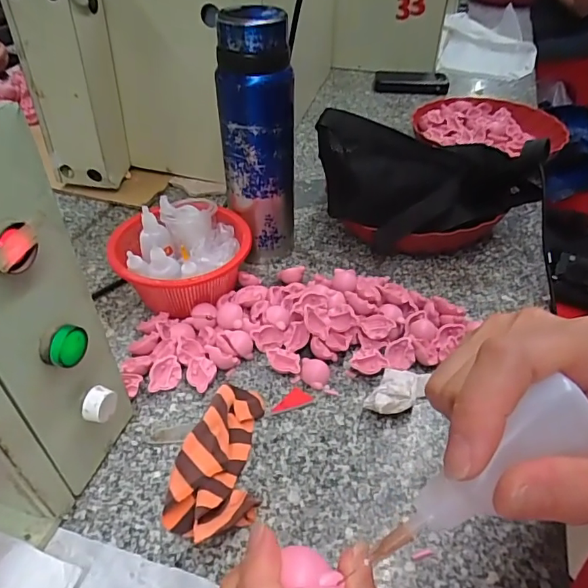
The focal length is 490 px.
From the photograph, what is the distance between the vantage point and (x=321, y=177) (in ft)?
2.583

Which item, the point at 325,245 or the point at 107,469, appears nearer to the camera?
the point at 107,469

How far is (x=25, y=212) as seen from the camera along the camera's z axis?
10.89 inches

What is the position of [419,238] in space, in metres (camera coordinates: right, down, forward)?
(0.149, -0.066, 0.584)

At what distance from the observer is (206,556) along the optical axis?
1.174 ft

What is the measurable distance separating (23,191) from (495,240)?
56.7 centimetres

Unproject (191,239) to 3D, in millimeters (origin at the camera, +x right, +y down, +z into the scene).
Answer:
(-115, -61, 547)

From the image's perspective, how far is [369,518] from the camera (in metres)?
0.379

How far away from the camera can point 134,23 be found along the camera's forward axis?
2.011 ft

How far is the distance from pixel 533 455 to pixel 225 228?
45.4 centimetres

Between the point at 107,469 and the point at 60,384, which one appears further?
the point at 107,469

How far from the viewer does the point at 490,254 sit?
63.3 cm

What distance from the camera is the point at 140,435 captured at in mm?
433

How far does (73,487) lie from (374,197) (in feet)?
1.375

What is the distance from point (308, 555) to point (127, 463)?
27.6 centimetres

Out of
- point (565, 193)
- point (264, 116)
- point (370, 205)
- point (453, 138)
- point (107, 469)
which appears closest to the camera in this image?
point (107, 469)

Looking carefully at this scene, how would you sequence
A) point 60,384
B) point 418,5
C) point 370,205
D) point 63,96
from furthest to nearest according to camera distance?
point 418,5
point 63,96
point 370,205
point 60,384

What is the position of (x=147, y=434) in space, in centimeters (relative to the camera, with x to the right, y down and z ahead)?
(-13.0, 12.5, 43.4)

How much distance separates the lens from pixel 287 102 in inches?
19.84

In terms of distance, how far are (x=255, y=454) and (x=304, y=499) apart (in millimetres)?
56

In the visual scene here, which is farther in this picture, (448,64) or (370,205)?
(448,64)

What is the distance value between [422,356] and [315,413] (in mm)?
122

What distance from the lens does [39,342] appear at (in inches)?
12.14
